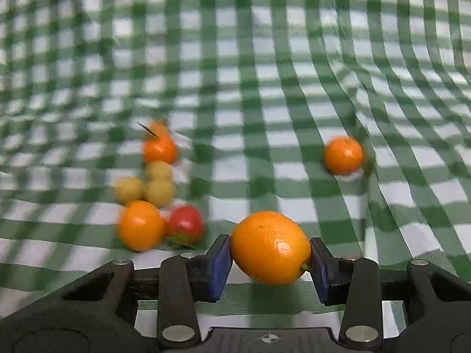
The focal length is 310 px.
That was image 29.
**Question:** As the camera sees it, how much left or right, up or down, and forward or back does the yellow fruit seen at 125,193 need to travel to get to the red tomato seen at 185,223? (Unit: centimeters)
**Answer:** Right by 7.2 cm, down by 1.9 cm, back by 3.8 cm.

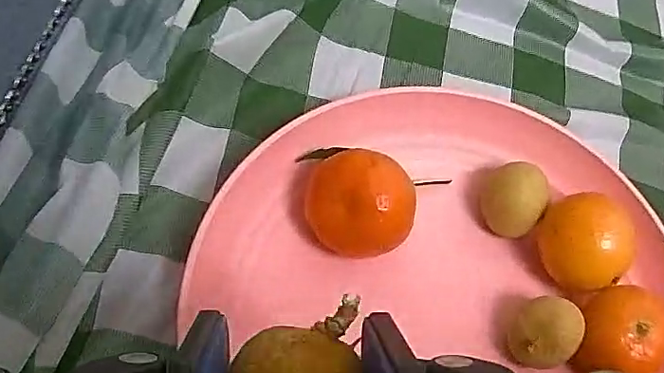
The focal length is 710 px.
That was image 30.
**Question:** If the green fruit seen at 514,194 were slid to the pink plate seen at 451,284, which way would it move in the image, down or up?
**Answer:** Down.

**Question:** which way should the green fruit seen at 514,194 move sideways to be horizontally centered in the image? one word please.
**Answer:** Left.

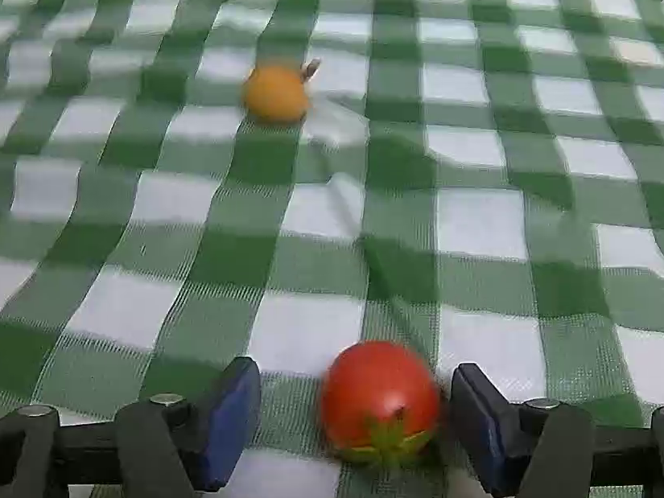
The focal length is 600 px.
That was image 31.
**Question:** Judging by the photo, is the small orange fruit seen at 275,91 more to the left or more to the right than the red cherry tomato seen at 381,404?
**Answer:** Left.

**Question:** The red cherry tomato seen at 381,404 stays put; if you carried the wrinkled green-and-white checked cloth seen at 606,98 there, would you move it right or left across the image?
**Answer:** Left.

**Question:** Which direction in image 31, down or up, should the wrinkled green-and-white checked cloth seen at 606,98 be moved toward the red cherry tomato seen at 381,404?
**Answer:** Down.

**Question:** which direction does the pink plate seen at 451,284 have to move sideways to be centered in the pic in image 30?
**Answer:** Left.

